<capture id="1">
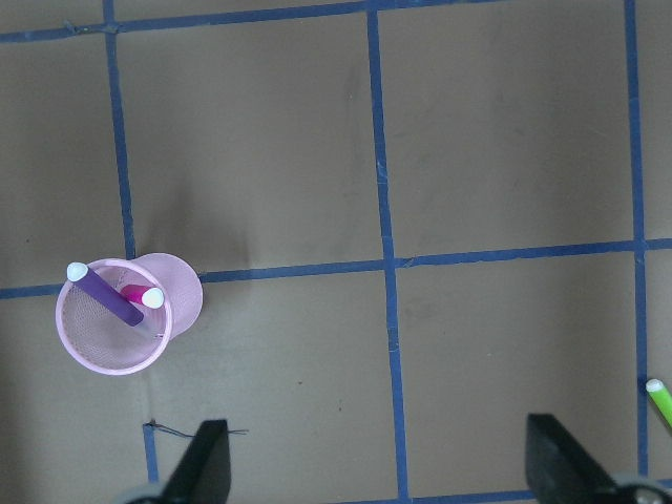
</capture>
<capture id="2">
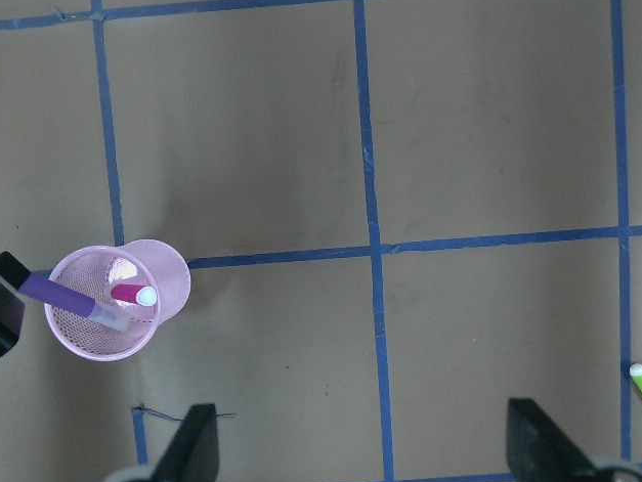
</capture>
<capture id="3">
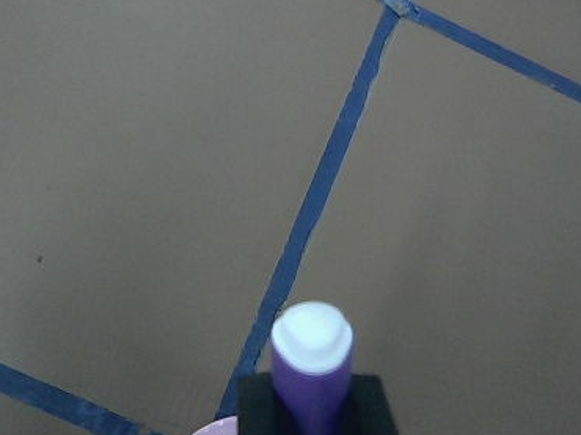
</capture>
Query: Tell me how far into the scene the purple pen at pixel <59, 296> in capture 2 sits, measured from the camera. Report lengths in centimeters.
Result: 33.5
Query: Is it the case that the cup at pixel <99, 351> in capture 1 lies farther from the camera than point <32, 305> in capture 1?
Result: Nope
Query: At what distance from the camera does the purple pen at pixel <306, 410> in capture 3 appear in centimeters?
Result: 15.5
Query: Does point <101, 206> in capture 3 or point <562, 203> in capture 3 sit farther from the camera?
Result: point <562, 203> in capture 3
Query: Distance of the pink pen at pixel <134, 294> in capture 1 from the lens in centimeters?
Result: 39.7
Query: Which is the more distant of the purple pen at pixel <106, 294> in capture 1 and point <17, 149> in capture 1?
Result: point <17, 149> in capture 1
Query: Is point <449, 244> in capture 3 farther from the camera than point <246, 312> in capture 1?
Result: Nope
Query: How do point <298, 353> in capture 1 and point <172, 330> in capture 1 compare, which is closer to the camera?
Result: point <172, 330> in capture 1
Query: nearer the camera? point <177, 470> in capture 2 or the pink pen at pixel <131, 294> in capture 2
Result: point <177, 470> in capture 2
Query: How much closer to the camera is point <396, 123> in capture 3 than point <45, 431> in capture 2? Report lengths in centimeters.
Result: 12.2
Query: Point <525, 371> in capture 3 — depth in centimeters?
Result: 34.7
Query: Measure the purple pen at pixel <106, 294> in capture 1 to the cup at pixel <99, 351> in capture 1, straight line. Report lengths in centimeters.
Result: 5.2
